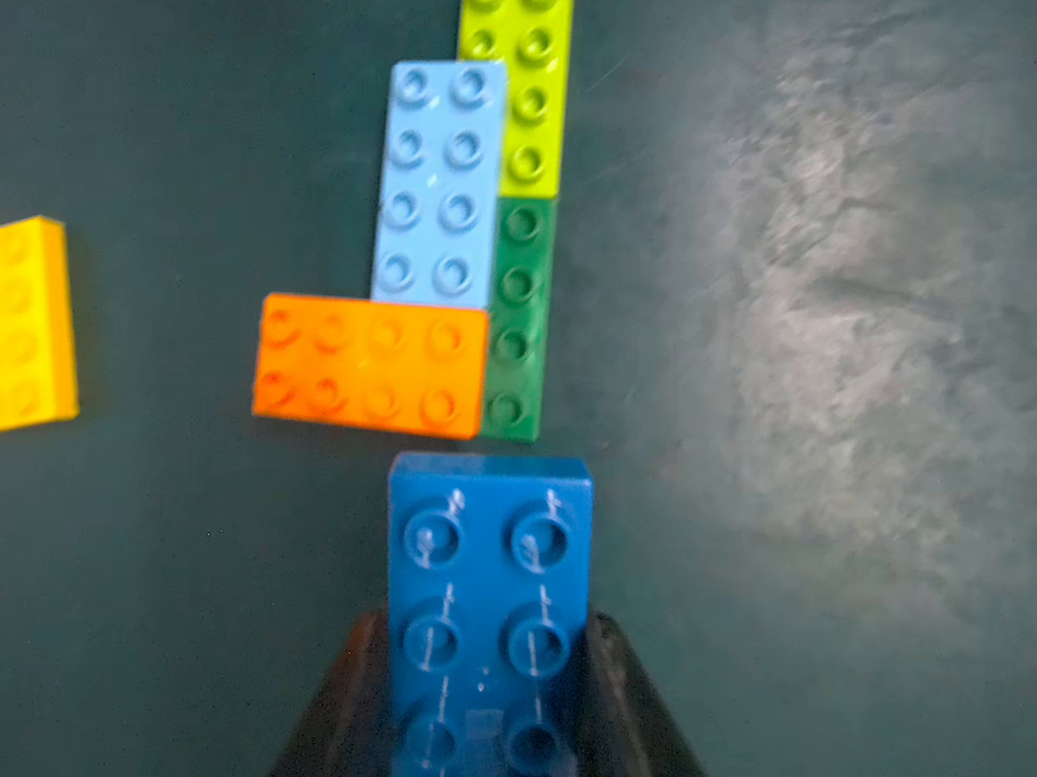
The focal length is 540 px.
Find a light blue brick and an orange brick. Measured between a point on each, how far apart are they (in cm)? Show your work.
Light blue brick: at (440, 184), depth ~ 14.6 cm
Orange brick: at (370, 364), depth ~ 14.5 cm
Gap across the image ~ 4.9 cm
Depth gap = 14.6 - 14.5 = 0.1 cm
Straight-line distance = sqrt(gap across the image**2 + depth gap**2) = sqrt(4.9**2 + 0.1**2) = 4.9 cm
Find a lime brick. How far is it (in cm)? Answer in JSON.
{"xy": [518, 75], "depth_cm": 15.4}
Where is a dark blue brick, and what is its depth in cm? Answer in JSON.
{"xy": [489, 543], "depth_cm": 8.1}
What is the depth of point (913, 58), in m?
0.15
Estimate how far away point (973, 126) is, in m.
0.15
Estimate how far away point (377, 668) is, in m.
0.08
